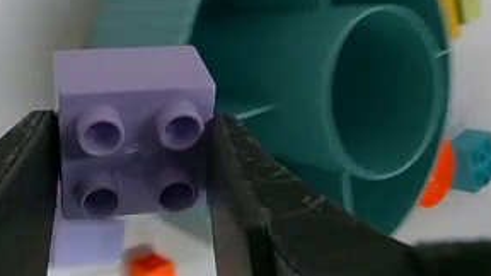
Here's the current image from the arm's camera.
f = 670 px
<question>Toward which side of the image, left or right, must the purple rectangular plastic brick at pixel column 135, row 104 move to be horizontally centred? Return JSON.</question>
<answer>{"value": "right"}</answer>
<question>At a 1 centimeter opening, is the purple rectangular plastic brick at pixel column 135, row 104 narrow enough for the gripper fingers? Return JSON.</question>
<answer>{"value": false}</answer>
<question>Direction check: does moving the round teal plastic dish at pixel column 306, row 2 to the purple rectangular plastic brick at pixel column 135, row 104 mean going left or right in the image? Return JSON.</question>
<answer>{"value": "left"}</answer>
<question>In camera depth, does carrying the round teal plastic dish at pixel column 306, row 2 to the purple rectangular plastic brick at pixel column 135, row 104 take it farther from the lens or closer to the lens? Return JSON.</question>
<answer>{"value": "closer"}</answer>
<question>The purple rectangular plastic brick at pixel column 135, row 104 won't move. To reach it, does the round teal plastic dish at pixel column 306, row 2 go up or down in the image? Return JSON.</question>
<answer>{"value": "down"}</answer>
